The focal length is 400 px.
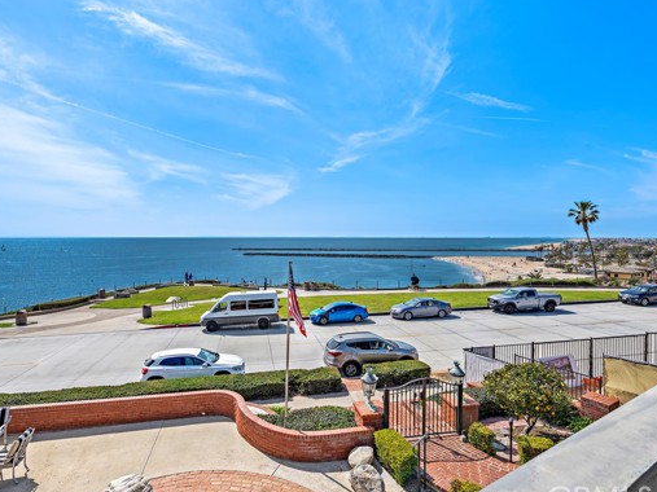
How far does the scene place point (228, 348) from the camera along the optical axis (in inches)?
721

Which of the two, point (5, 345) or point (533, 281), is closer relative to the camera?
point (5, 345)

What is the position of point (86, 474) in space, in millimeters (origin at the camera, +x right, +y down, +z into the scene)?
(-5107, 4822, 8180)

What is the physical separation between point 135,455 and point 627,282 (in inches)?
2016

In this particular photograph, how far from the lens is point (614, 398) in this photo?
1050 centimetres

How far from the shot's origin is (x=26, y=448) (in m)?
8.78

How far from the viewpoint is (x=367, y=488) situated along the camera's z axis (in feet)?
24.3

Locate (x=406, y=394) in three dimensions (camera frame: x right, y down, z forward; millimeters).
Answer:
(2267, 4398, 11862)

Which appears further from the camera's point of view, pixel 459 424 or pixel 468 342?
pixel 468 342

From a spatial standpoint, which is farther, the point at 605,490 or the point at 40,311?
the point at 40,311

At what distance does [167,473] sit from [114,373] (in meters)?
8.51

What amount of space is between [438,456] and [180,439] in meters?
6.02

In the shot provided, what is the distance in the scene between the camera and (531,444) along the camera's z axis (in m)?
8.20

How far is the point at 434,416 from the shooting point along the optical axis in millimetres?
10220

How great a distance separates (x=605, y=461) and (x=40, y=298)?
8237cm

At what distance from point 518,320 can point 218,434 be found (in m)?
19.8

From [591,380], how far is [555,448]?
12.4 m

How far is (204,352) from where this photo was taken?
13750mm

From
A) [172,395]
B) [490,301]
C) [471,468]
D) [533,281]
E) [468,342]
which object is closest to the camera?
[471,468]

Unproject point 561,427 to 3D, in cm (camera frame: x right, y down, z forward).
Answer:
(581, 457, 1024)

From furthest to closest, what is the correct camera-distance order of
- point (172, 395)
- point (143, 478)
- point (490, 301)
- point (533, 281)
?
point (533, 281), point (490, 301), point (172, 395), point (143, 478)

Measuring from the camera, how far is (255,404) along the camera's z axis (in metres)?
11.6

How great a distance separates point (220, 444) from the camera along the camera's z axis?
30.5 feet
